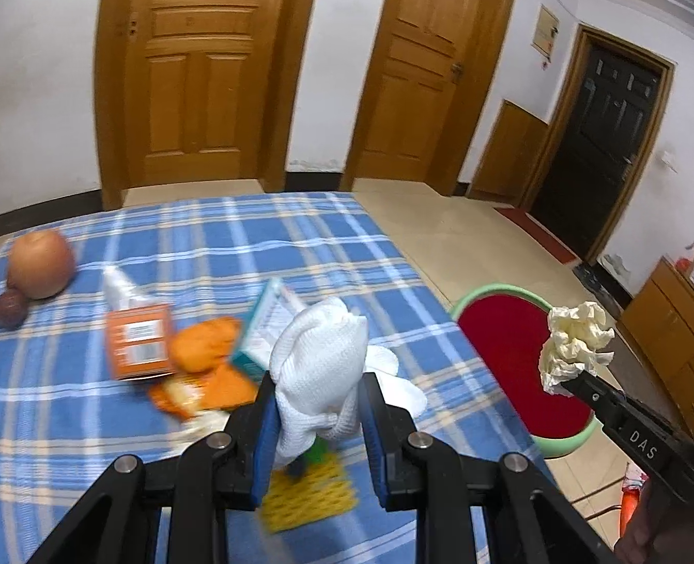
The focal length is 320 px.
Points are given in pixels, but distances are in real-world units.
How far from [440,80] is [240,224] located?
2092 millimetres

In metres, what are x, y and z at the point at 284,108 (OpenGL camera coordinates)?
(-0.289, 0.850, -1.364)

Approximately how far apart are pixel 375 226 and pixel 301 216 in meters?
0.099

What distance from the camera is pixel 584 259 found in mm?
2124

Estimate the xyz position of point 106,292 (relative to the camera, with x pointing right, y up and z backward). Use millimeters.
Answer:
(-202, -6, -213)

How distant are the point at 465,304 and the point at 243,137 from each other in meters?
1.610

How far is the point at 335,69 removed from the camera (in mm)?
1319

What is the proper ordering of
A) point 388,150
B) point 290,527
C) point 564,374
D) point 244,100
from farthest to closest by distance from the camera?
1. point 388,150
2. point 244,100
3. point 564,374
4. point 290,527

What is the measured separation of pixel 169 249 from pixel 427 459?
1.057 ft

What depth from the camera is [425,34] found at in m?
1.512

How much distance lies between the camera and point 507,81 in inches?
68.42

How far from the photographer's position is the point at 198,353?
17.1 centimetres

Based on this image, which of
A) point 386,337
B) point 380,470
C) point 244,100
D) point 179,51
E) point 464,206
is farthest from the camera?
point 464,206

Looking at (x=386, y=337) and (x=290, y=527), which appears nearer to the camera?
(x=290, y=527)

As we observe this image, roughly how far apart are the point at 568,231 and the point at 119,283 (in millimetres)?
2983

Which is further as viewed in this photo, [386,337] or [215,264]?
[215,264]

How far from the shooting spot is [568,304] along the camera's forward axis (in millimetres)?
1540

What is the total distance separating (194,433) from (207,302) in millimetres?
144

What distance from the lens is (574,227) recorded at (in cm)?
219.4

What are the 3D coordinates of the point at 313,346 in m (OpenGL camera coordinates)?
(-0.011, -0.022, -0.107)

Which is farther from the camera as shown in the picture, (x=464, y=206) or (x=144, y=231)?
(x=464, y=206)

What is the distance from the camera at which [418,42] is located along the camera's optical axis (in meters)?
1.542

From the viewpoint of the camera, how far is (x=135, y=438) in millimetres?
153
